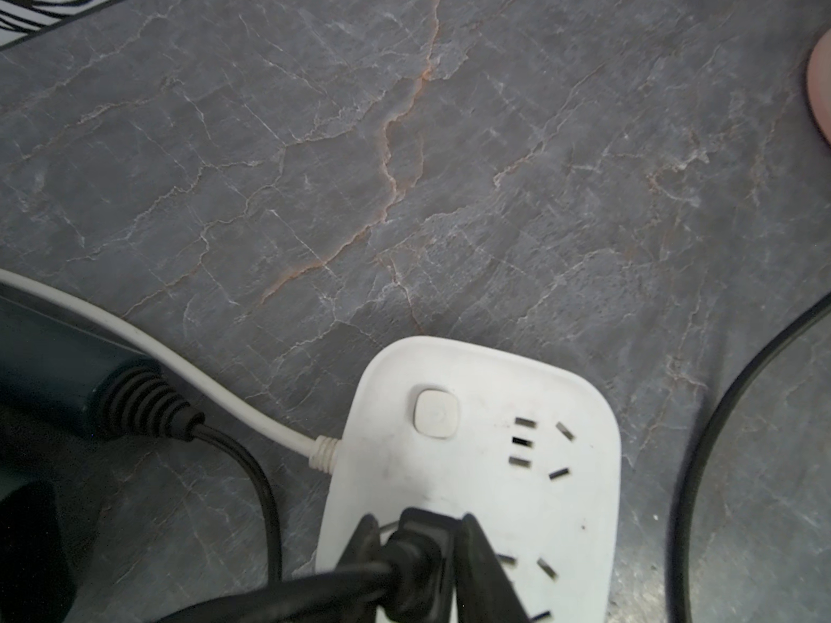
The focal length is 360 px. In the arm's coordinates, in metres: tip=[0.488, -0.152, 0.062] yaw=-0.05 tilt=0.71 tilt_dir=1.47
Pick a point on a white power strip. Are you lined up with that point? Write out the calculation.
White power strip: at (514, 460)
Spot straight below the gripper: (417, 503)
Error right in the image ~ 0.033 m
Error up in the image ~ 0.013 m
Image right, in the arm's axes = (cos(yaw), sin(yaw)) = (cos(-0.05), sin(-0.05)) = (0.999, -0.050)
Image up, in the arm's axes = (-sin(yaw), cos(yaw)) = (0.050, 0.999)
Move = error right * image right + error up * image up = 0.033 * (0.999, -0.050) + 0.013 * (0.050, 0.999) = (0.034, 0.011) m
New position = tip + move = (0.488, -0.152) + (0.034, 0.011) = (0.522, -0.141) m
Distance to move = sqrt(0.034**2 + 0.011**2) = 0.036 m
Lined up (within 0.02 m)? 0.036 >= 0.02, so no
